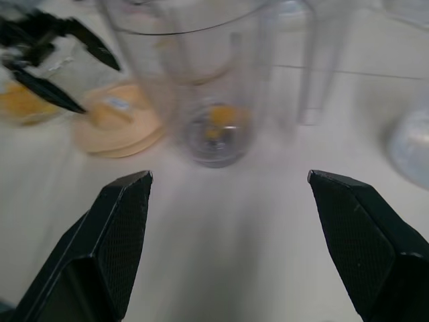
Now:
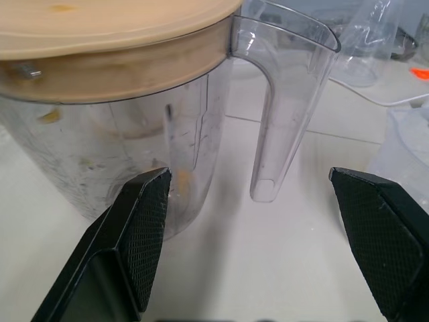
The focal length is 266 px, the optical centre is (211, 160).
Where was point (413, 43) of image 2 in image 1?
out of view
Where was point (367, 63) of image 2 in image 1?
out of view
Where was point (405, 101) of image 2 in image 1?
out of view
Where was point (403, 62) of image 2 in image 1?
out of view
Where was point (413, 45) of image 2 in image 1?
out of view
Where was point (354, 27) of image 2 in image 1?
out of view
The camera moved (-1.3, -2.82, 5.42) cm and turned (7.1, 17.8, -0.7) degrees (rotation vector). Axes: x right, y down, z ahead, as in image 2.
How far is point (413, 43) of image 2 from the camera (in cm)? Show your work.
Match in image 1: out of view, so can't triangulate
Depth ≈ 49.5 cm
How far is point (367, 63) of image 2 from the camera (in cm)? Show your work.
Match in image 1: out of view, so can't triangulate
Depth ≈ 48.3 cm
